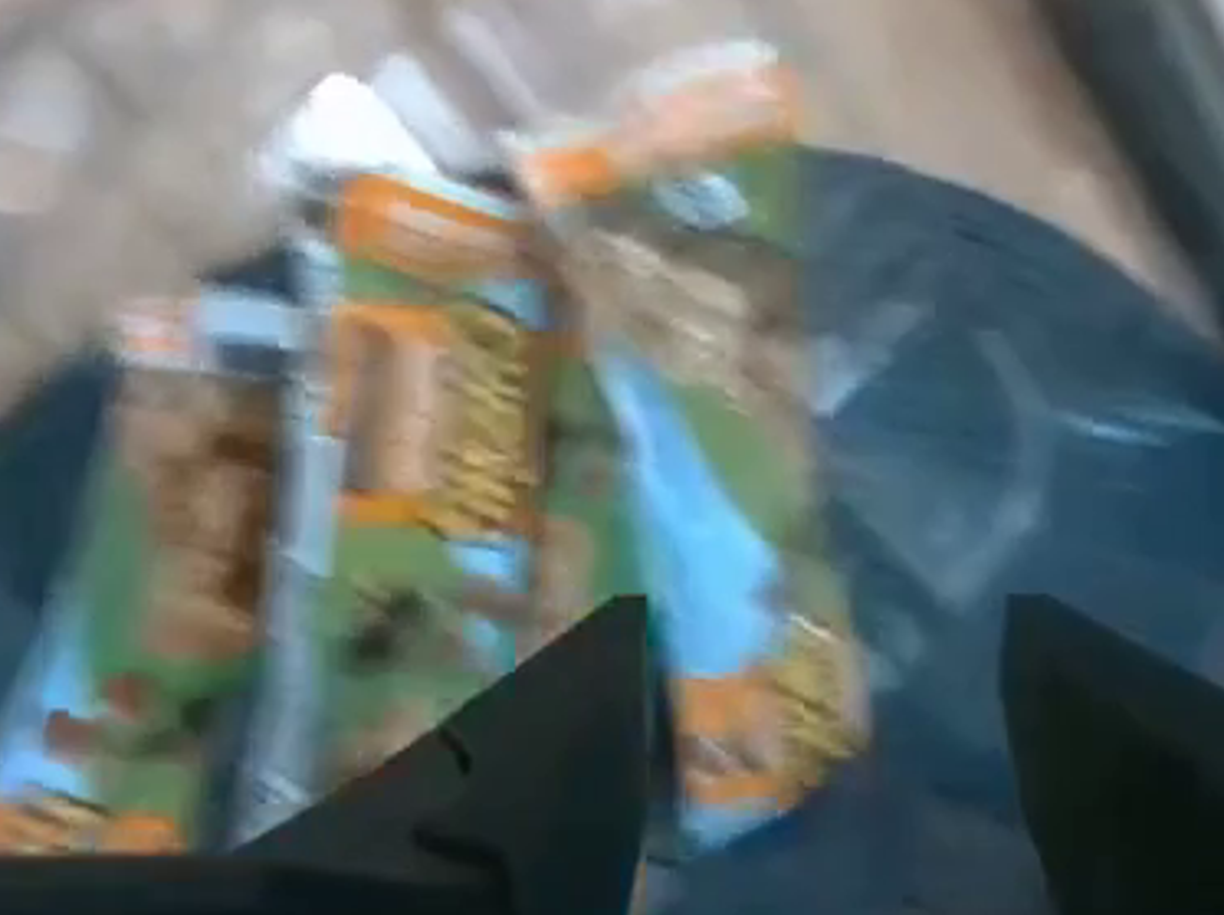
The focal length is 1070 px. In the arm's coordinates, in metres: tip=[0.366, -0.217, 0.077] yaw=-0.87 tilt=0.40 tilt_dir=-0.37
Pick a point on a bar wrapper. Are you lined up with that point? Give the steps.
Bar wrapper: pixel (109, 755)
Where the gripper would land: (658, 515)
Offset right in the image ≈ -0.078 m
Offset up in the image ≈ -0.029 m
Image right, in the arm's axes = (cos(yaw), sin(yaw)) = (cos(-0.87), sin(-0.87)) = (0.645, -0.764)
Image up, in the arm's axes = (-sin(yaw), cos(yaw)) = (0.764, 0.645)
Move = offset right · image right + offset up · image up = -0.078 · (0.645, -0.764) + (-0.029) · (0.764, 0.645) = (-0.072, 0.041) m
Target = tip + move = (0.366, -0.217) + (-0.072, 0.041) = (0.294, -0.176) m
Distance to move = √((-0.072)² + 0.041²) = 0.083 m
Lined up (within 0.02 m)? 0.083 ≥ 0.02, so no
